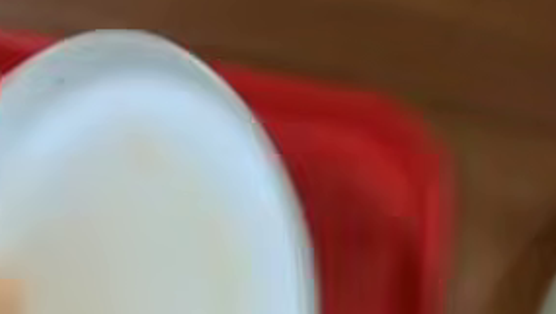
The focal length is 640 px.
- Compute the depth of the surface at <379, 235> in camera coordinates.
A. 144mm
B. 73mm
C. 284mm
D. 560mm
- C. 284mm
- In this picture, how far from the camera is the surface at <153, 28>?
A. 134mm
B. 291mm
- B. 291mm
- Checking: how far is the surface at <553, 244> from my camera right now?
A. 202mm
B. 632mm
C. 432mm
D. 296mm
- D. 296mm
